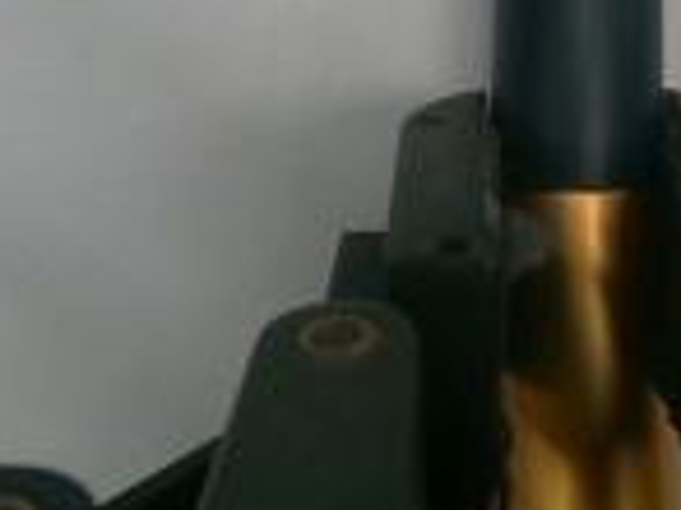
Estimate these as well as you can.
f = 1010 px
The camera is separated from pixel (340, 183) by 4.4in.
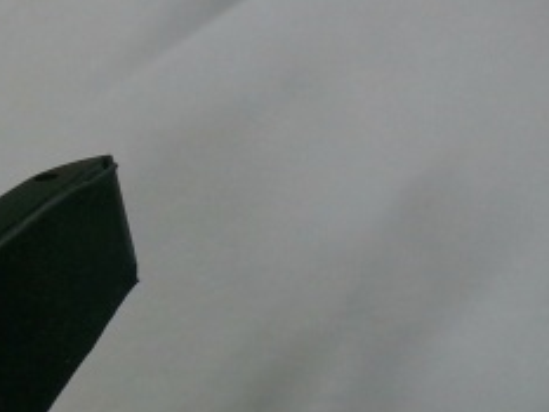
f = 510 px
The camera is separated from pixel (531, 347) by 5.9in.
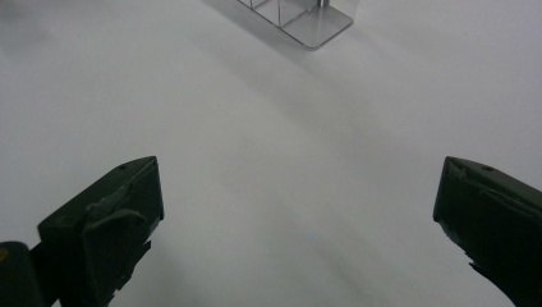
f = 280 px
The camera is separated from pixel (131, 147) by 8.3in.
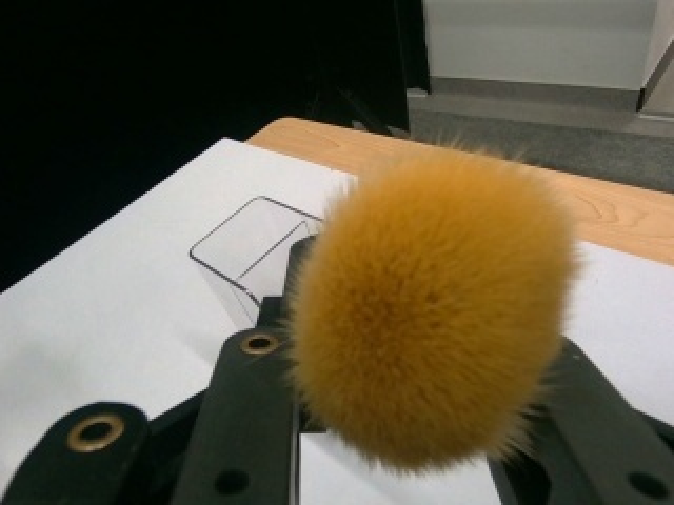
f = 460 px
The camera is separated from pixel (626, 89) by 61.8in.
